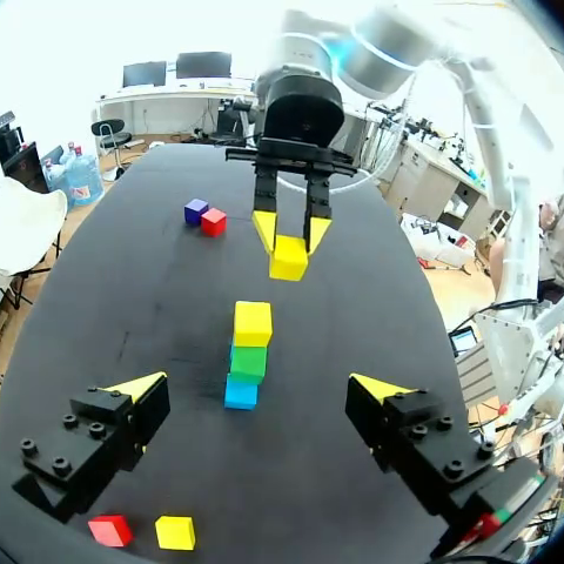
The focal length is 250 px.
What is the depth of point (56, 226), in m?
0.906
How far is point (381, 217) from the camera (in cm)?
52.3
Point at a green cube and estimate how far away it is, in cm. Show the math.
Position in the image: (249, 358)
Edge pixels: (232, 363), (266, 366)
Span in pixels = sqrt((266 - 232)^2 + (366 - 363)^2) = 34 px
True span: about 3.0 cm
Depth = focal length * true span / span in pixels = 250 * 3.0 / 34 = 22.1 cm
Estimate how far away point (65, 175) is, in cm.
134.2
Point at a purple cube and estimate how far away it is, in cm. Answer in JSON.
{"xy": [196, 206], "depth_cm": 39.2}
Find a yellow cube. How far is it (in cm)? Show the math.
Position in the image: (252, 314)
Edge pixels: (253, 302), (253, 346)
Span in pixels = 346 - 302 = 44 px
True span: about 3.8 cm
Depth = focal length * true span / span in pixels = 250 * 3.8 / 44 = 21.6 cm
